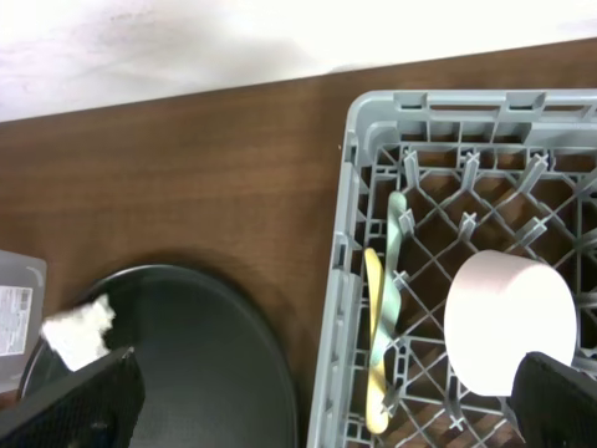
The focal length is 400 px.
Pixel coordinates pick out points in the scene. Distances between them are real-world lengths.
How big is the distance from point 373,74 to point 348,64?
0.108ft

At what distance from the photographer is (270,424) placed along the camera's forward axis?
0.432m

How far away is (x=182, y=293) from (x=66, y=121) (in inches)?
13.80

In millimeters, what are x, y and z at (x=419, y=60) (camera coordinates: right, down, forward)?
(146, -197, 474)

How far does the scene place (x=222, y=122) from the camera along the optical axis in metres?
0.547

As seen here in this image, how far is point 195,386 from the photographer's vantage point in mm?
469

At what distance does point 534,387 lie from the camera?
0.084 m

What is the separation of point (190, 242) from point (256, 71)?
231 mm

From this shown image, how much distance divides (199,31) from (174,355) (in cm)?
36.7

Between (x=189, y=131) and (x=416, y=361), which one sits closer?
(x=416, y=361)

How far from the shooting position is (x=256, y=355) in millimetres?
454

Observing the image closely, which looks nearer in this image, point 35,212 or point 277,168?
point 277,168

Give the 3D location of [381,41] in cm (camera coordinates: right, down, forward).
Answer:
(9.3, -20.4, 44.5)

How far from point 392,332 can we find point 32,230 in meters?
0.532

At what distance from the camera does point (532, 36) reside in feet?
1.375

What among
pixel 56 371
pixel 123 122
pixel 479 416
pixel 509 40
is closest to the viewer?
pixel 479 416

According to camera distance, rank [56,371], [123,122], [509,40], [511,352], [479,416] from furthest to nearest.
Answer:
1. [123,122]
2. [56,371]
3. [509,40]
4. [479,416]
5. [511,352]

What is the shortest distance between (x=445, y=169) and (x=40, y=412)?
16.06 inches

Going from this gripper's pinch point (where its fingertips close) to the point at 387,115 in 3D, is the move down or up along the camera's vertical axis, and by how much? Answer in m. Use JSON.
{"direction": "up", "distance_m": 0.142}

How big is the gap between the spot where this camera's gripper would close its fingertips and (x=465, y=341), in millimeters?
236

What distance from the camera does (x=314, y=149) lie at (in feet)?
1.623

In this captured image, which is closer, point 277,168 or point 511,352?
point 511,352

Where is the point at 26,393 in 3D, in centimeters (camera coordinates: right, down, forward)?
(-33.5, 21.0, 52.2)

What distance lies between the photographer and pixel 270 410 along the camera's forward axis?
43.6 cm

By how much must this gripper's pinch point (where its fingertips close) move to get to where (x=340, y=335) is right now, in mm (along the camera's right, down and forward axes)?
(31, 65, 265)

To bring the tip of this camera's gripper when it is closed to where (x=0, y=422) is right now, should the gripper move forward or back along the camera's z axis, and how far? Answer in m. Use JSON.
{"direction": "back", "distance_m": 0.032}

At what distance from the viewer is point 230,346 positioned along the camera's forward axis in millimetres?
466
